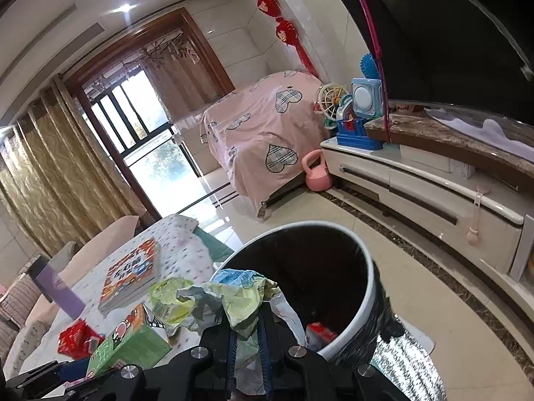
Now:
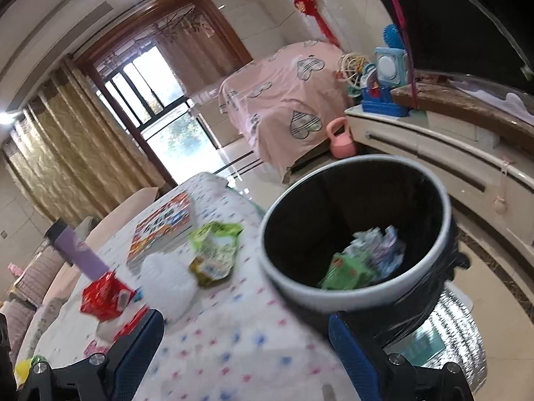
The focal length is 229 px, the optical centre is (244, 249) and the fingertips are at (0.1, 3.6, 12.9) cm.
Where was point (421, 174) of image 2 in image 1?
[356, 243]
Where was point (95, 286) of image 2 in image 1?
[70, 332]
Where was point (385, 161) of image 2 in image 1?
[327, 227]
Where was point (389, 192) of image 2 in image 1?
[331, 255]
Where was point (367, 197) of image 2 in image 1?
[311, 258]
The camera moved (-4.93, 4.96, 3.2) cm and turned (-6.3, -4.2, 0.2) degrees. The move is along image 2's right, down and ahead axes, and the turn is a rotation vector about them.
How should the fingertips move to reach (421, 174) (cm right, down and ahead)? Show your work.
In image 1: (356, 243)
Lens distortion: too large to triangulate
Estimated depth ≈ 17.3 cm
Right of the camera ≈ 18.2 cm
Down from the camera ≈ -7.7 cm
Offset = (right, down, depth) - fingertips = (18.2, -7.7, 17.3) - (0.1, 3.6, 12.9) = (18.1, -11.3, 4.4) cm
Between the fingers? no
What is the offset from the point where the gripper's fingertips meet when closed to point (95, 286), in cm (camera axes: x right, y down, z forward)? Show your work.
In image 1: (70, 332)
Lens distortion: too large to triangulate
Estimated depth ≈ 26.5 cm
Right of the camera ≈ -20.6 cm
Down from the camera ≈ 5.2 cm
Offset = (right, down, depth) - fingertips = (-20.6, 5.2, 26.5) - (0.1, 3.6, 12.9) = (-20.7, 1.6, 13.6) cm
Between the fingers? no
